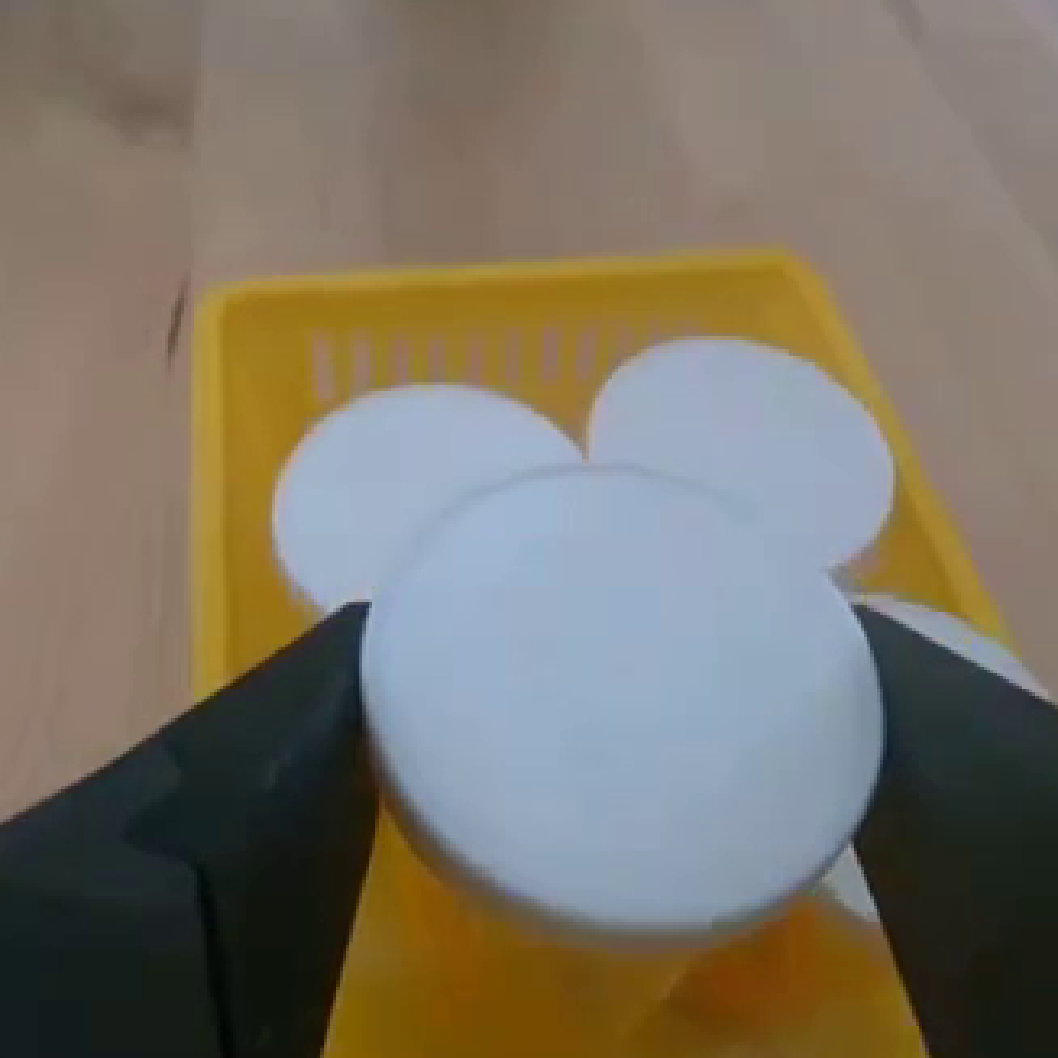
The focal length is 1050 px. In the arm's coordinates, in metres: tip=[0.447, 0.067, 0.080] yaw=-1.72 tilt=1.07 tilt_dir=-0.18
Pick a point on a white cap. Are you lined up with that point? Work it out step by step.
White cap: at (622, 677)
Where the gripper would land if lowered straight down: (602, 668)
Gap right in the picture ≈ -0.002 m
Gap up in the picture ≈ -0.013 m
Picture right, in the arm's axes = (cos(yaw), sin(yaw)) = (cos(-1.72), sin(-1.72)) = (-0.149, -0.989)
Picture up, in the arm's axes = (-sin(yaw), cos(yaw)) = (0.989, -0.149)
Move = gap right · picture right + gap up · picture up = -0.002 · (-0.149, -0.989) + (-0.013) · (0.989, -0.149) = (-0.013, 0.004) m
Goal = tip + move = (0.447, 0.067) + (-0.013, 0.004) = (0.434, 0.071) m
Length of the move = √((-0.013)² + 0.004²) = 0.014 m
Lined up (within 0.02 m)? 0.014 < 0.02, so yes
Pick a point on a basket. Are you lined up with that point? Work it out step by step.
Basket: at (522, 331)
Where the gripper would land if lowered straight down: (602, 668)
Gap right in the picture ≈ -0.005 m
Gap up in the picture ≈ 0.090 m
Picture right, in the arm's axes = (cos(yaw), sin(yaw)) = (cos(-1.72), sin(-1.72)) = (-0.149, -0.989)
Picture up, in the arm's axes = (-sin(yaw), cos(yaw)) = (0.989, -0.149)
Move = gap right · picture right + gap up · picture up = -0.005 · (-0.149, -0.989) + 0.090 · (0.989, -0.149) = (0.090, -0.008) m
Goal = tip + move = (0.447, 0.067) + (0.090, -0.008) = (0.537, 0.059) m
Length of the move = √(0.090² + (-0.008)²) = 0.090 m
Lined up (within 0.02 m)? 0.090 ≥ 0.02, so no
